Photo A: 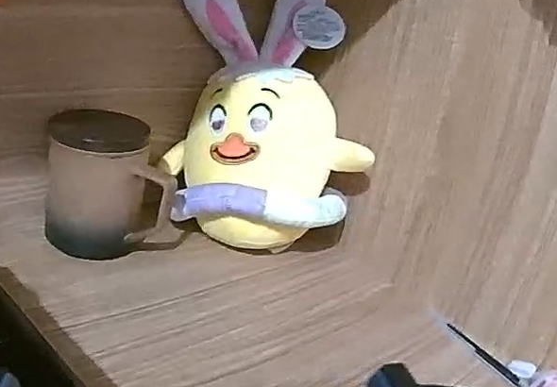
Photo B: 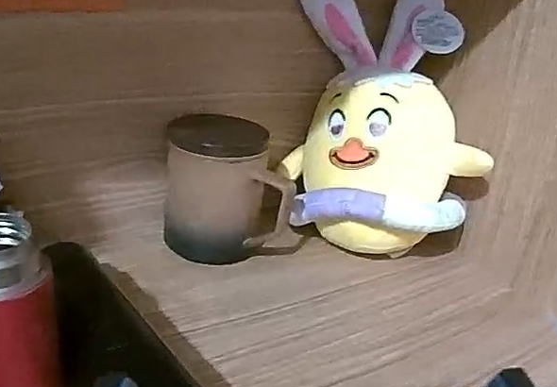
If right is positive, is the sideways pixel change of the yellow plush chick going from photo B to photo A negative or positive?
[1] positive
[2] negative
[2]
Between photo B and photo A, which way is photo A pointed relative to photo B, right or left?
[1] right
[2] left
[1]
